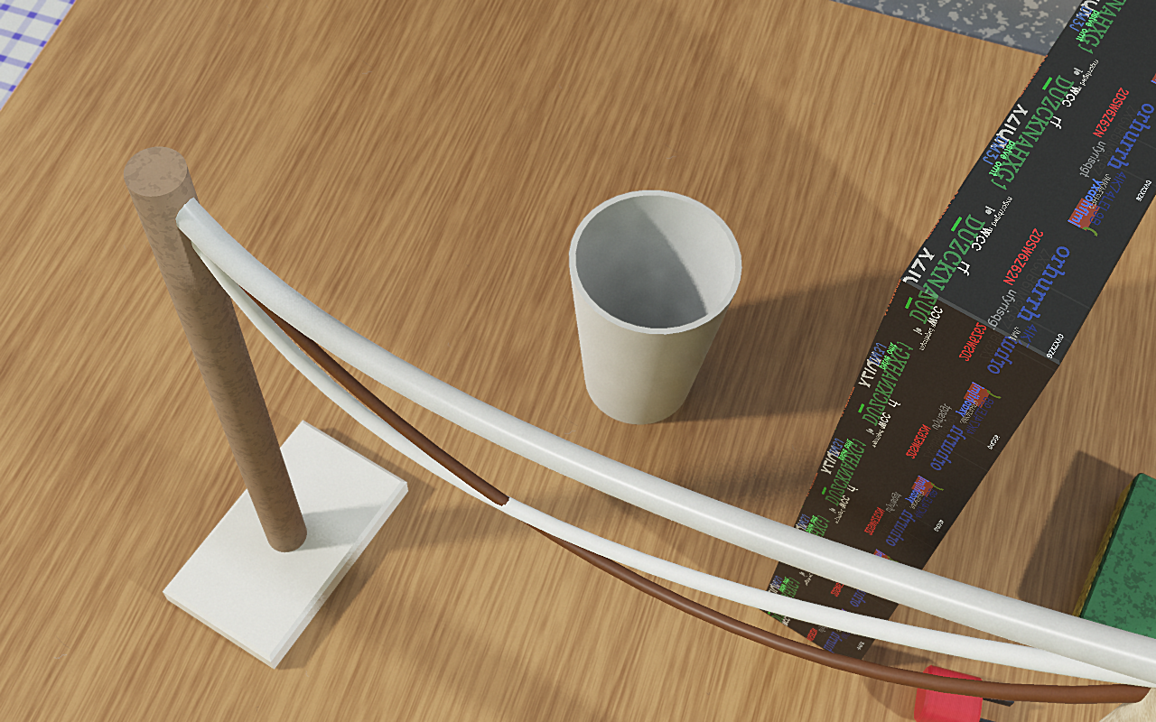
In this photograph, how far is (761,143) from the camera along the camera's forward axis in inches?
33.47

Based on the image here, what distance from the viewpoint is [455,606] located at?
0.699 metres

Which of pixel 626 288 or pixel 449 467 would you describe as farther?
pixel 626 288

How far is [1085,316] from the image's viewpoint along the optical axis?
43.8 centimetres

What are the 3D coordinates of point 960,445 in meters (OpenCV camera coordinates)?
(0.133, 0.029, 0.493)

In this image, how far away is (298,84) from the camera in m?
0.860

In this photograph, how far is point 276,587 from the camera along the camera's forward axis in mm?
685

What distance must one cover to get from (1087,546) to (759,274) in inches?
8.96

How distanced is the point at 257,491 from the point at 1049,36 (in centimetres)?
58.6

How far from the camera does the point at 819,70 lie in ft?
2.889

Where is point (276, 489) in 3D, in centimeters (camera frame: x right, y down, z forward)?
(-13.5, 5.8, 63.4)

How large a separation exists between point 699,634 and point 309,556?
195 millimetres

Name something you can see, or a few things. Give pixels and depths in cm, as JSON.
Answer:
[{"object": "box", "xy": [987, 308], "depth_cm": 43.8}]

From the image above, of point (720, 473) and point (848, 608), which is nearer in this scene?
point (848, 608)

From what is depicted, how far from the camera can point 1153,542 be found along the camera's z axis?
2.304 ft

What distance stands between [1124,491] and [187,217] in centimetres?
50.7

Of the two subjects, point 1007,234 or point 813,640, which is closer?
point 1007,234

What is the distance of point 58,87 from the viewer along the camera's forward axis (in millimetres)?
852
